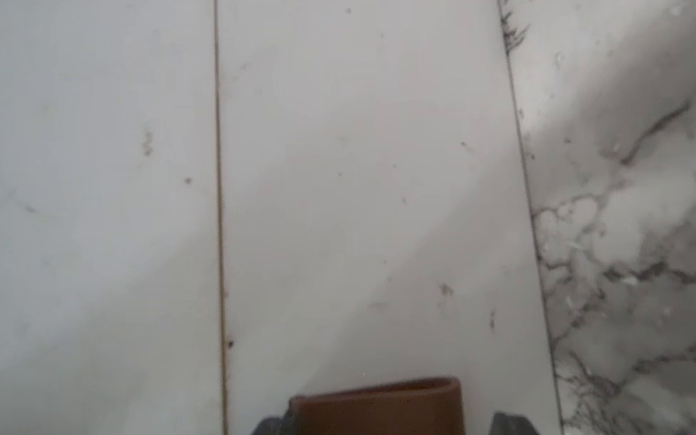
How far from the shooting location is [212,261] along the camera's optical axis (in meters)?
0.10

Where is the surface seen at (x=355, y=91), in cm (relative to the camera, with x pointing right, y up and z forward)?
(0.2, 2.8, 11.2)

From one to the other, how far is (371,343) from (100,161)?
0.07m

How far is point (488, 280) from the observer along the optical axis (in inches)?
4.34

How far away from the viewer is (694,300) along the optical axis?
75mm

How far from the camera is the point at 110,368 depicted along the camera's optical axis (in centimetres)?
9.5

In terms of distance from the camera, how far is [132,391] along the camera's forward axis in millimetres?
95

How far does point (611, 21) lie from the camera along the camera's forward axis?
87 millimetres

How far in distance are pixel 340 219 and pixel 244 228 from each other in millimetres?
21

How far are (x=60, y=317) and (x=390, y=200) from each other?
0.226 ft

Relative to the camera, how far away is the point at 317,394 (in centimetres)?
9.9

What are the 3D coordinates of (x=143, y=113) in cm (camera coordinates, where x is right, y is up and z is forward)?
(-4.4, 2.1, 10.4)

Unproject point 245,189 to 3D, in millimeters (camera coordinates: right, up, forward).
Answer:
(-22, 6, 105)

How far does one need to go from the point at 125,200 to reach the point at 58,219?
0.01 metres

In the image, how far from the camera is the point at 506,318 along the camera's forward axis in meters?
0.11

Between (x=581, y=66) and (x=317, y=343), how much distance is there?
0.256 feet

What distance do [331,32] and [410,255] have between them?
54 mm

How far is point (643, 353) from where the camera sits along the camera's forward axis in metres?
0.09
